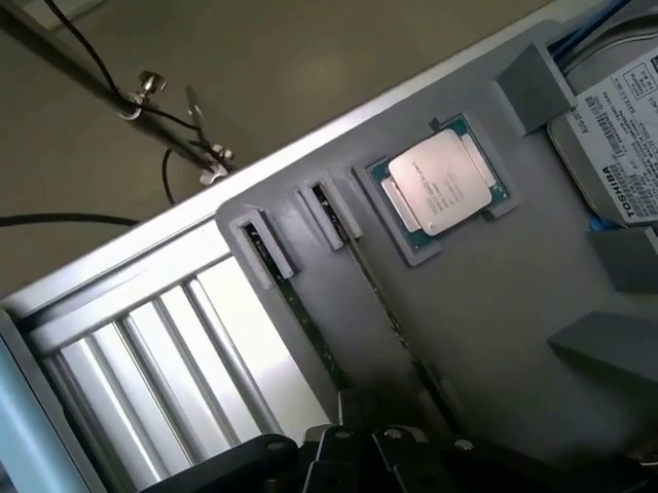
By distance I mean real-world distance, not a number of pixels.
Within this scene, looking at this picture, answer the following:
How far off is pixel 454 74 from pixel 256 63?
100.2cm

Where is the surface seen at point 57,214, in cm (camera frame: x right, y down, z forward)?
(-24.0, -3.3, 35.4)

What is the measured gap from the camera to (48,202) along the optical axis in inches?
41.97

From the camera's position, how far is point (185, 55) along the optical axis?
108.2cm

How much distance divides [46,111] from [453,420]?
1299 mm

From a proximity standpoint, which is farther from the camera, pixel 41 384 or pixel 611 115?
pixel 41 384

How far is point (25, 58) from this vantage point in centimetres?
109.5

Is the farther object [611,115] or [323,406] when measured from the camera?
[323,406]

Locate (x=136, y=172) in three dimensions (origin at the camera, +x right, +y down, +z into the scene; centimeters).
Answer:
(-51.0, -21.1, 106.9)

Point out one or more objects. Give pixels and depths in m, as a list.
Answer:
- ram (296, 302): 0.194 m
- grey holder (482, 309): 0.205 m

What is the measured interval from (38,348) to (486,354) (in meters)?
0.230

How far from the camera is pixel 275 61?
108.2cm

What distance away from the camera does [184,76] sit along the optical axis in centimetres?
107.9

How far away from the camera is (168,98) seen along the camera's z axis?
107.6cm

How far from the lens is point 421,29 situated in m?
1.088

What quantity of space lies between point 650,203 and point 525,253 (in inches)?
2.18

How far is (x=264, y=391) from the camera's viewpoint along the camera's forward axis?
0.690 ft
